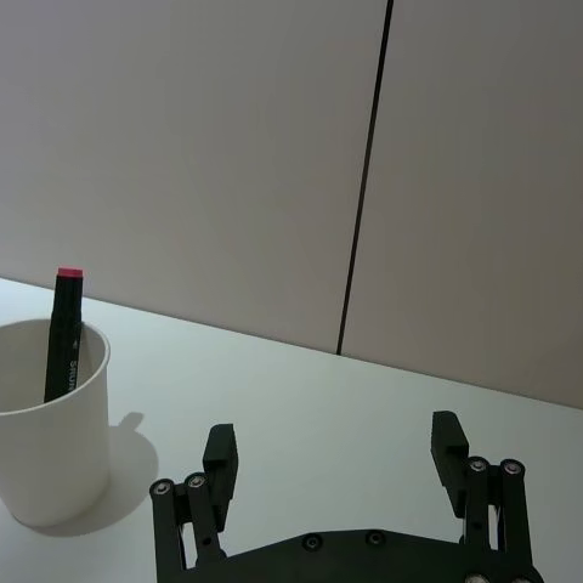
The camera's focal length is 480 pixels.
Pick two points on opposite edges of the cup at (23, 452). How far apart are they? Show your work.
Physical size ≈ 13.1 cm
Edges: (23, 321), (23, 524)
Size in the image = 524 - 321 = 203 px
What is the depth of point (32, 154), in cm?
47.3
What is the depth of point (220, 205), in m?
0.453
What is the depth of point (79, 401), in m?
0.263
